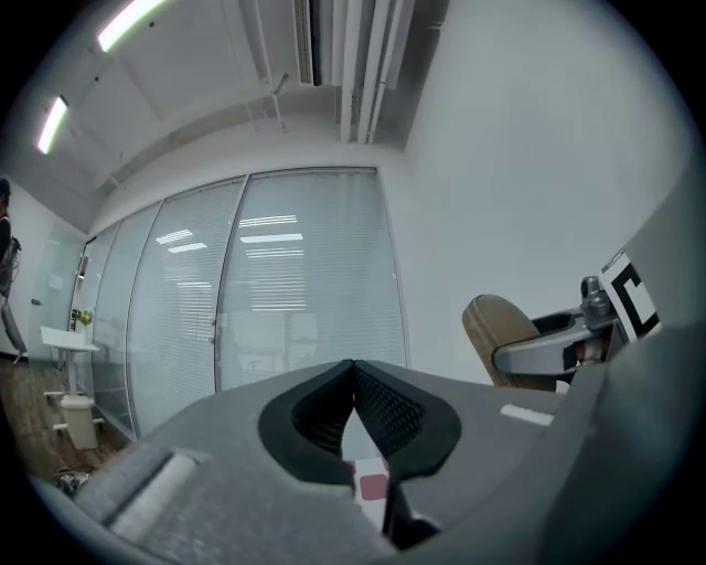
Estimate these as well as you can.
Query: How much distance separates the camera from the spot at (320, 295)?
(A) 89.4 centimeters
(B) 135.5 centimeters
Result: (A) 89.4 centimeters
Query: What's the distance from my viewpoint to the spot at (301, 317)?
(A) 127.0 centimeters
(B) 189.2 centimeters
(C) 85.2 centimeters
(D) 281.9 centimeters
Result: (C) 85.2 centimeters
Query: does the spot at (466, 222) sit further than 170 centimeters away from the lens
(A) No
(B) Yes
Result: (A) No
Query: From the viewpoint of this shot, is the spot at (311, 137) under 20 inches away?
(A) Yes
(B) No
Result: (B) No
